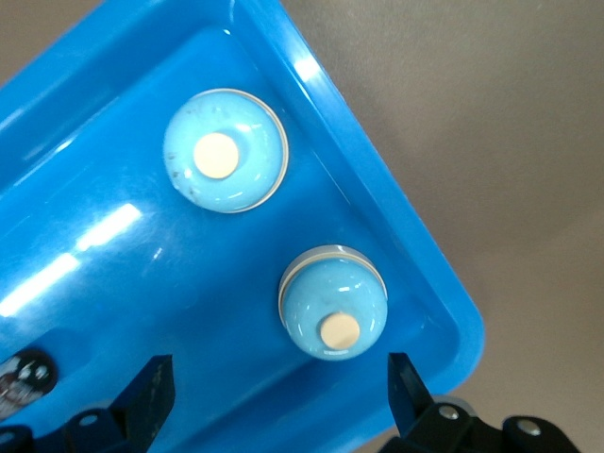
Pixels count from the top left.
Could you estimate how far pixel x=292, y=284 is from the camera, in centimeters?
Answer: 19.9
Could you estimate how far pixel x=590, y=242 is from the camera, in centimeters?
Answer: 22.5
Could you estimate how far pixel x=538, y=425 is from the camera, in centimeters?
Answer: 9.5
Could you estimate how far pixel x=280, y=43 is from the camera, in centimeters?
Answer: 15.8
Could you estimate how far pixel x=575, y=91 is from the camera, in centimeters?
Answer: 20.2
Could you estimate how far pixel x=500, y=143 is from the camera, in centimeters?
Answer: 20.8
